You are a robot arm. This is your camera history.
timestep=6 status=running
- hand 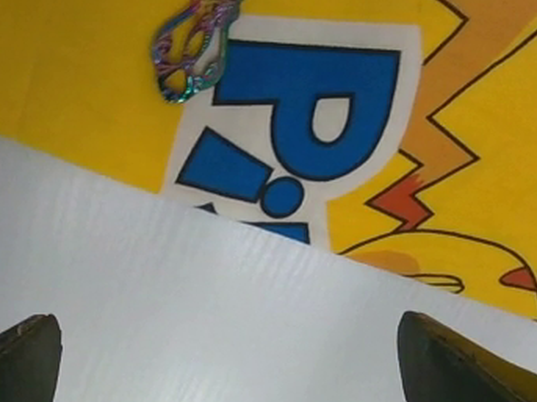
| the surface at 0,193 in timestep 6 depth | 0.214 m |
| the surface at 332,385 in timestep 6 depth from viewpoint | 0.290 m |
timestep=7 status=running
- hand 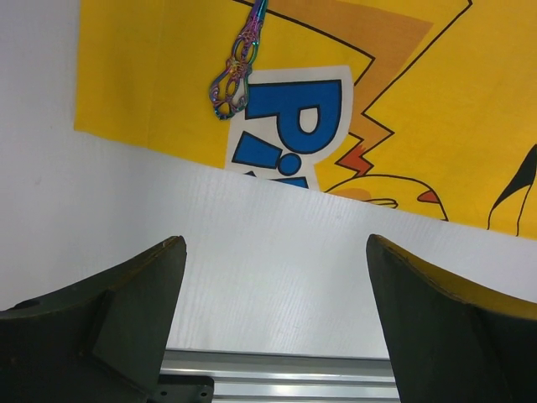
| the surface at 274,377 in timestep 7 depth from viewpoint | 0.355 m |
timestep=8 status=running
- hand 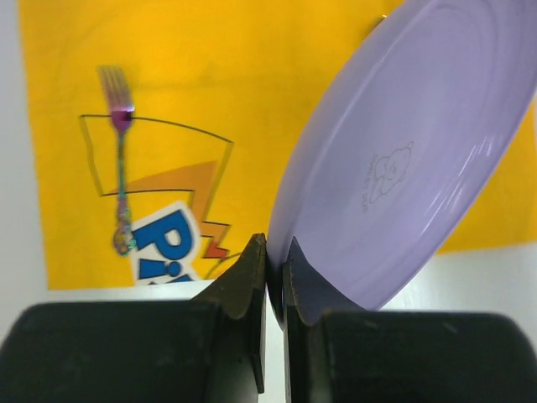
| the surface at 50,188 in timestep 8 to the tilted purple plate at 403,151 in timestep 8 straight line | 0.372 m |
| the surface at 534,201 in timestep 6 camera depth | 0.265 m |
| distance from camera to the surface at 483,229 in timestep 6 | 0.266 m |
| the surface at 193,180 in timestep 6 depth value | 0.228 m |
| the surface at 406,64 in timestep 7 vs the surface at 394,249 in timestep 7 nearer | the surface at 394,249 in timestep 7 |
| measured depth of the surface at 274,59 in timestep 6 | 0.215 m |
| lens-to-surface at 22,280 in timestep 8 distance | 0.369 m |
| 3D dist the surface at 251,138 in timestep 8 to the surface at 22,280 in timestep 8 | 0.307 m |
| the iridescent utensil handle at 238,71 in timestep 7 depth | 0.206 m |
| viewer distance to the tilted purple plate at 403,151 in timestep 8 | 0.175 m |
